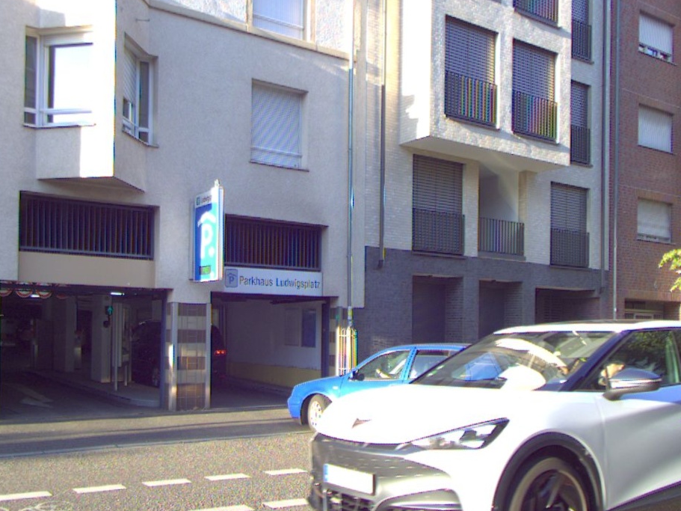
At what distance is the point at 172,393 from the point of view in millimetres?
13719

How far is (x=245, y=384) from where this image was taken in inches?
715

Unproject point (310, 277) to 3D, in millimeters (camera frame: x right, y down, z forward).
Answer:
(-678, 465, 16145)

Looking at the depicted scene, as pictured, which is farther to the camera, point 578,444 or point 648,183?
point 648,183

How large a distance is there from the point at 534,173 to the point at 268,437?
13.0m

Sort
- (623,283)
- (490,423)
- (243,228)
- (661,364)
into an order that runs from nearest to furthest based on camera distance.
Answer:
(490,423) < (661,364) < (243,228) < (623,283)

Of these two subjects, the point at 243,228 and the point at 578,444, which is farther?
the point at 243,228

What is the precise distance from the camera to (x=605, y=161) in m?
22.9

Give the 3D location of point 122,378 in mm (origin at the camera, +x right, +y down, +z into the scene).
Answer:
(-5149, 2781, 16872)

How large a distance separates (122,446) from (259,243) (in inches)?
325

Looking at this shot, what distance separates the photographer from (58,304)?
20.3m

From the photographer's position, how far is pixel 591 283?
22112 millimetres

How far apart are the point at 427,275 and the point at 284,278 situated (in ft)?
15.3

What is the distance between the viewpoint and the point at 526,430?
4.61 meters

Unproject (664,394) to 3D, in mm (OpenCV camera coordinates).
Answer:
(2271, 947, 5329)

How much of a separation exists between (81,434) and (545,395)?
755 centimetres

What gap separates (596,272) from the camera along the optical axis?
72.7 feet

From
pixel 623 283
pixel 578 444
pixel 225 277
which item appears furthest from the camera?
pixel 623 283

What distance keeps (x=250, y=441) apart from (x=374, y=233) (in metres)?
7.80

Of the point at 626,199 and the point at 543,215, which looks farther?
the point at 626,199

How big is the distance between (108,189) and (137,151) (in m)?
0.90

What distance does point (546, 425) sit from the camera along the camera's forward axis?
460 cm

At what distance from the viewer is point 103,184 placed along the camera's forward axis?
13183mm
